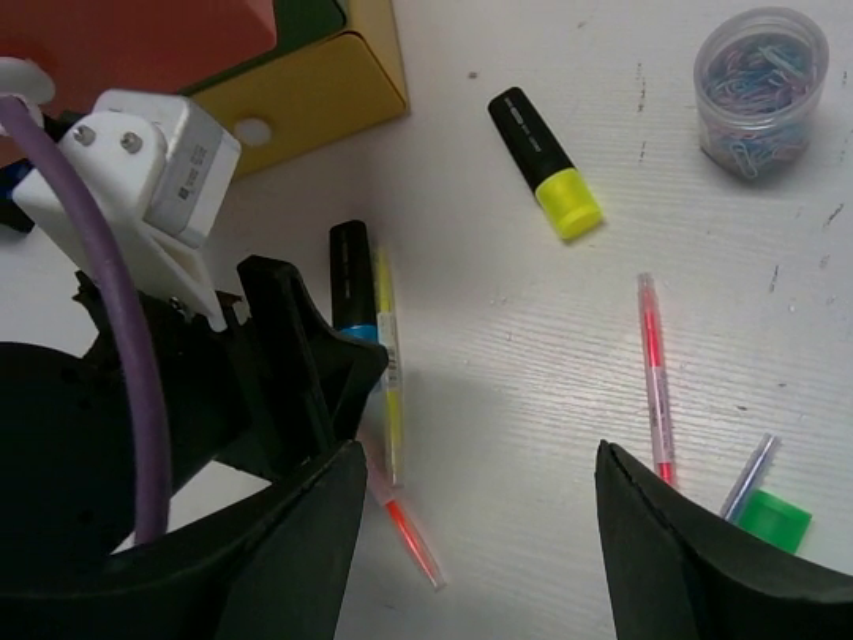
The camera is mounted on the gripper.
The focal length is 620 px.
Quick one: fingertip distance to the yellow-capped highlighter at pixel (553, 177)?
23.7 cm
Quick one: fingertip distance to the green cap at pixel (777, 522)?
18.1 cm
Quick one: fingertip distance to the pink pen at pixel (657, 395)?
18.1 cm
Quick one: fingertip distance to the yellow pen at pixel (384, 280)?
24.7 cm
